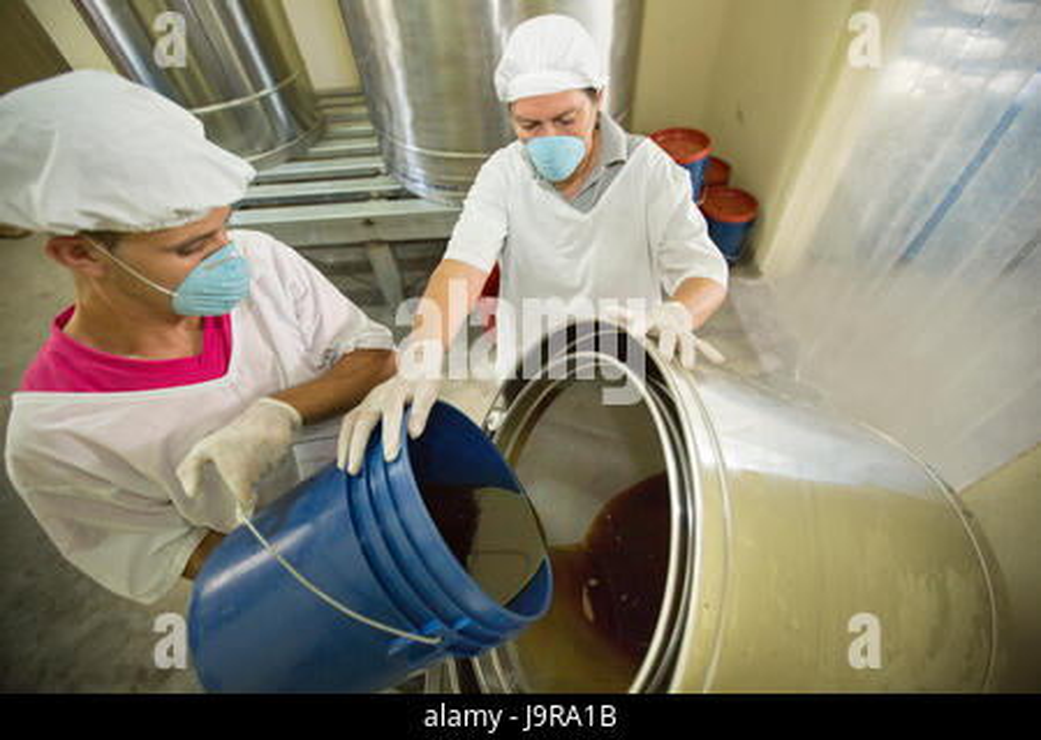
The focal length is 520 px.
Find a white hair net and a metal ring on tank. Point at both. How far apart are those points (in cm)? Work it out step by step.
White hair net: at (549, 58), depth ~ 101.1 cm
Metal ring on tank: at (681, 521), depth ~ 61.6 cm
Gap across the image ~ 79.2 cm
Depth gap = 101.1 - 61.6 = 39.5 cm
Distance = sqrt(gap across the image**2 + depth gap**2) = sqrt(79.2**2 + 39.5**2) = 88.5 cm
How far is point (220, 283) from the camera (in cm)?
78.6
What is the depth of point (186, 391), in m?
0.809
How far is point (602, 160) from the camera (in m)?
1.132
